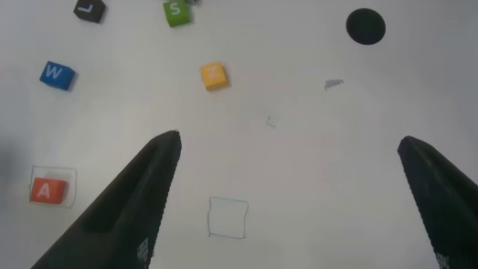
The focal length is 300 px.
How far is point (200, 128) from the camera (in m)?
0.399
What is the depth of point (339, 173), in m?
0.397
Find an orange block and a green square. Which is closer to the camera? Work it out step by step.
Orange block: pixel (47, 189), depth: about 36.2 cm
Green square: pixel (175, 9), depth: about 40.7 cm
Depths: 36.2 < 40.7
Answer: orange block
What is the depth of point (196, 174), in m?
0.389
